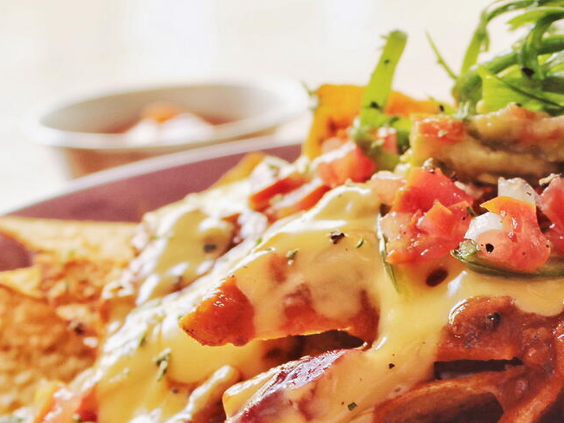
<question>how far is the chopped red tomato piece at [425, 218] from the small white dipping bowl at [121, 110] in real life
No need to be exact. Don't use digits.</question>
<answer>twenty-one centimetres</answer>
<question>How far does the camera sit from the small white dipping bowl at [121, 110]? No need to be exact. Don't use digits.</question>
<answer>forty-six centimetres</answer>
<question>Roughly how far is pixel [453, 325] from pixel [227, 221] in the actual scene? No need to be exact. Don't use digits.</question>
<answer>six centimetres</answer>
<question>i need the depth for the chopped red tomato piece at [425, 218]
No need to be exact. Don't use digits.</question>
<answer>twenty-seven centimetres</answer>
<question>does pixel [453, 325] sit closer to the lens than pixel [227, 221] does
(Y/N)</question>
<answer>Y</answer>
